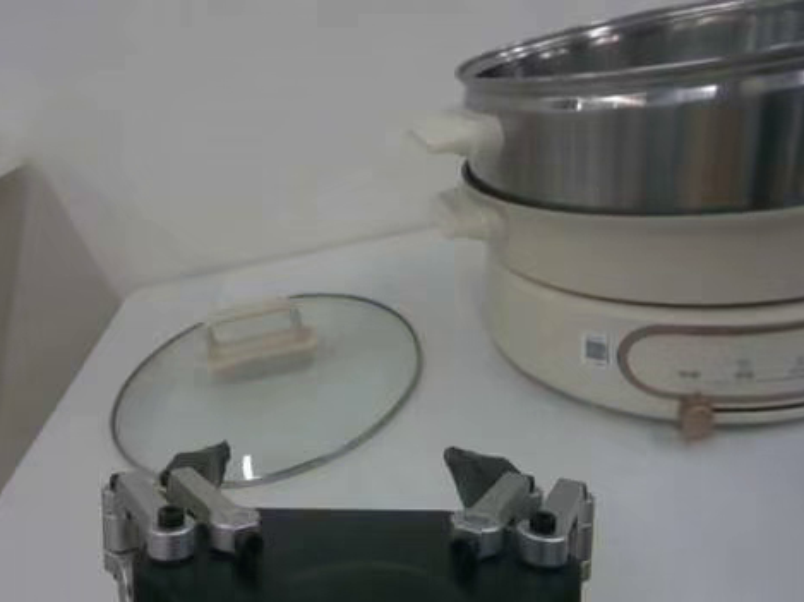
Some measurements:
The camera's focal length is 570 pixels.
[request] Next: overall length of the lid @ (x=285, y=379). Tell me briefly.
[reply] Somewhere around 27 centimetres.
